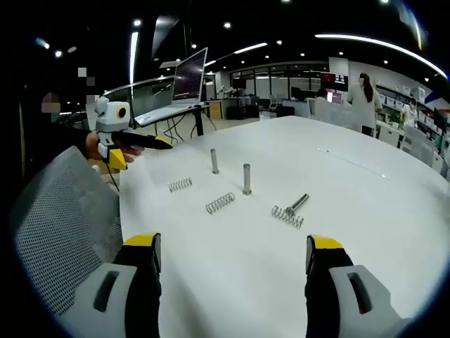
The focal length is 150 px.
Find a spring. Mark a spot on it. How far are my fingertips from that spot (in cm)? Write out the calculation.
Where the fingertips would meet: pixel (235, 239), depth ≈ 12.5 cm
Spring: pixel (227, 198), depth ≈ 27.0 cm
Ahead = object depth - fingertip depth = 27.0 - 12.5 = 14.5 cm
Right of the fingertips ≈ -1.1 cm
Down from the fingertips ≈ -1.2 cm
Straight-line distance = sqrt(ahead^2 + right^2 + down^2) = sqrt(14.5^2 + (-1.1)^2 + (-1.2)^2) = 14.6 cm
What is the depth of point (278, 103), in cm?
474.7
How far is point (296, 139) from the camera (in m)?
0.55
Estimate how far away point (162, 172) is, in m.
0.38
